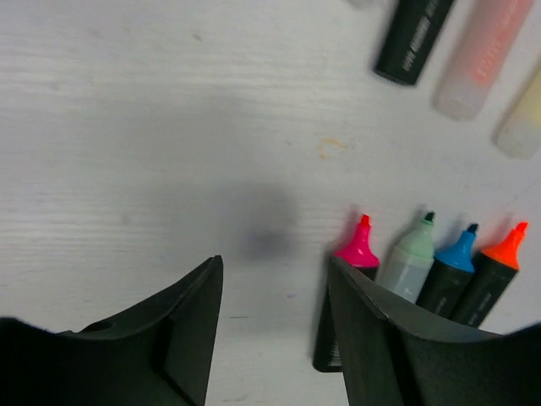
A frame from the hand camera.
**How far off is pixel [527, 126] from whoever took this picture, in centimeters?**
18.3 centimeters

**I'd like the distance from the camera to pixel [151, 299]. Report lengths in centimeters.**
9.3 centimeters

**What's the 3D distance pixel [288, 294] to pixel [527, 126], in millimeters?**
164 millimeters

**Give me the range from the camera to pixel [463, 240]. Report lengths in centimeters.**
19.3 centimeters

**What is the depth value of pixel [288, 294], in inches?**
7.6 inches

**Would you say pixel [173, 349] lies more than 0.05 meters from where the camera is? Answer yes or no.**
yes

